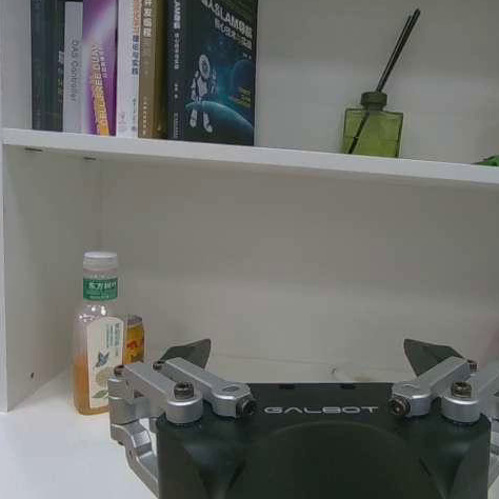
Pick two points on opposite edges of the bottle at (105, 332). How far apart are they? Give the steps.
Actual span: about 5.7 cm
Edge pixels: (74, 332), (123, 333)
Apparent span = sqrt((123 - 74)^2 + (333 - 332)^2) = 49 px
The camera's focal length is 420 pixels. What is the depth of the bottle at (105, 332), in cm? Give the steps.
Distance = focal length * actual span / apparent span = 420 * 5.7 / 49 = 48.9 cm
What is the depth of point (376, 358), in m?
0.732
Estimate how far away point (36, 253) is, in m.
0.542
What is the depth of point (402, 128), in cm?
67.8
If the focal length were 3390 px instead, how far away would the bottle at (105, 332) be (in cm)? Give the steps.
Distance = focal length * actual span / apparent span = 3390 * 5.7 / 49 = 394.3 cm
